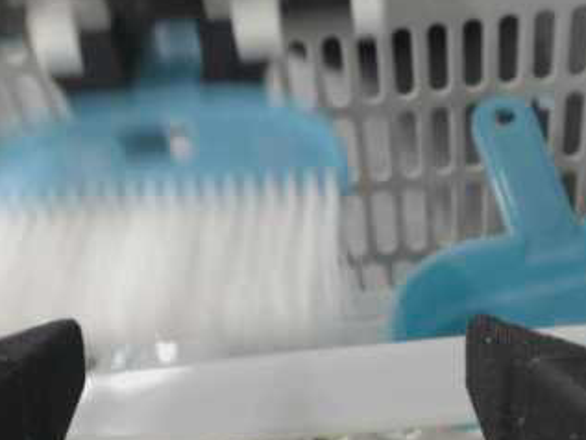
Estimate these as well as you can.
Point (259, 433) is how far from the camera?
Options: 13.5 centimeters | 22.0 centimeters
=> 22.0 centimeters
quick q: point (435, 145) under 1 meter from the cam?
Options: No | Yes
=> Yes
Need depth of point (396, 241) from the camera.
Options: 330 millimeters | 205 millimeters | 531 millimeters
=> 531 millimeters
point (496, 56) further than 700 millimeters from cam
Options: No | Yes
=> No
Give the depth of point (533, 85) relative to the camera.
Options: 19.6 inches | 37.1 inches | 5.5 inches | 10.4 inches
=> 19.6 inches
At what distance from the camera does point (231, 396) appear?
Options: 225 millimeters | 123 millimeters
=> 225 millimeters
